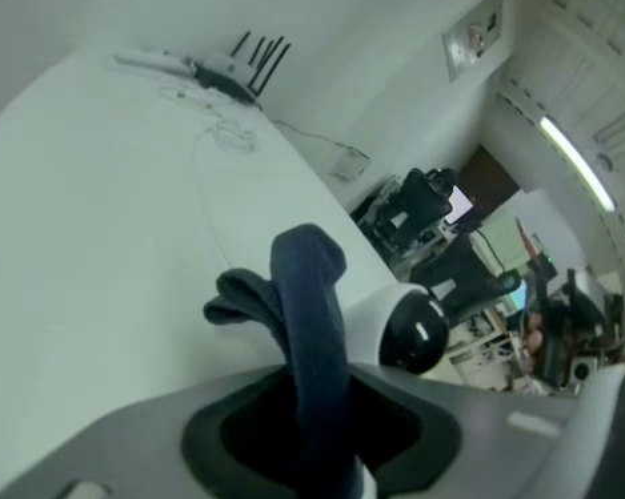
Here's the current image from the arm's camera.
Estimate the distance between the camera and the dark blue cloth at [313, 326].
=> 81 mm.
What's the camera's distance to the surface at [460, 361]?
=> 1795 mm.
Distance of the surface at [435, 228] relative to the surface at [316, 115]?
=> 1695 mm.
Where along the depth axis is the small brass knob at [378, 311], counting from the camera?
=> I can't see the small brass knob here.
